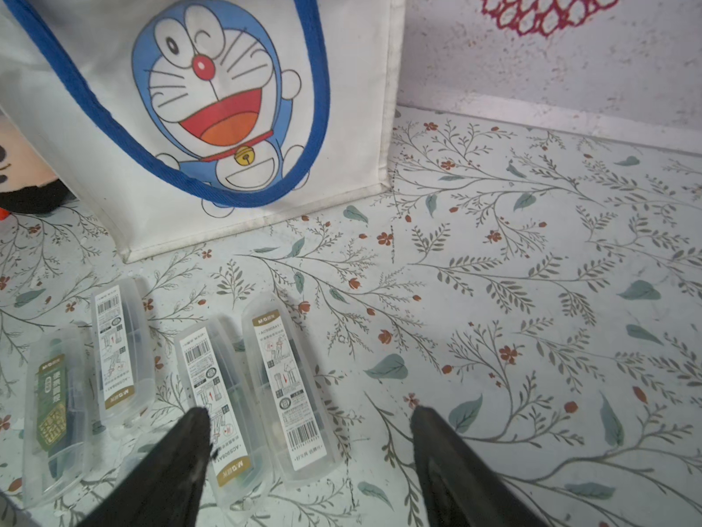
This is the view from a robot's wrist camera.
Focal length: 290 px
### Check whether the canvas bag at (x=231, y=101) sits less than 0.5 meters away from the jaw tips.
Yep.

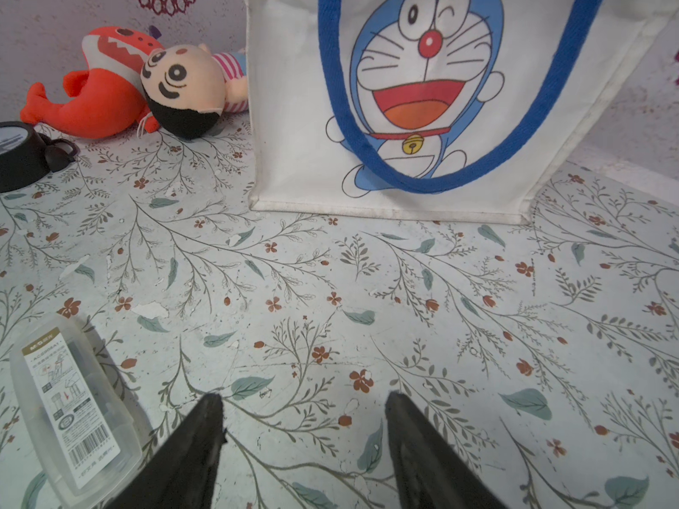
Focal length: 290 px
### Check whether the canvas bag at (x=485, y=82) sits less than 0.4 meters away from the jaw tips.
Yep.

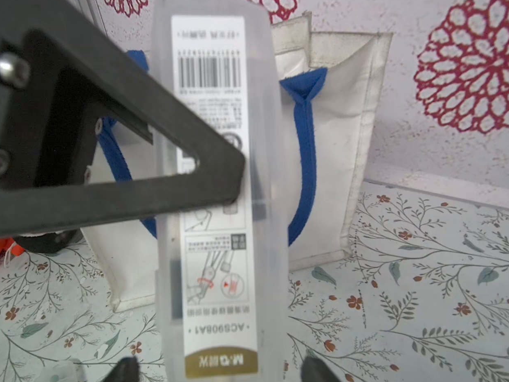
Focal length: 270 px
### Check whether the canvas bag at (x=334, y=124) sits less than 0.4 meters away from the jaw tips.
Yep.

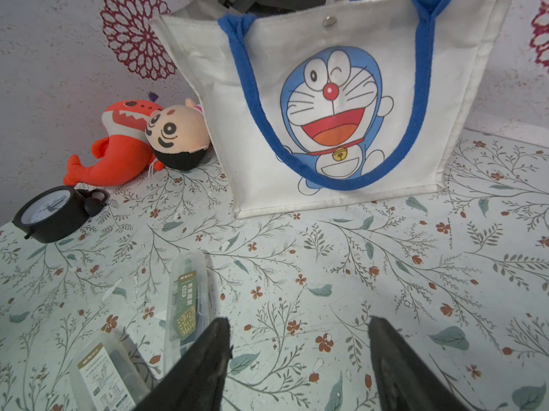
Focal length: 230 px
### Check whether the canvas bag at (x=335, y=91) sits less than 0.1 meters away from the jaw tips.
Nope.

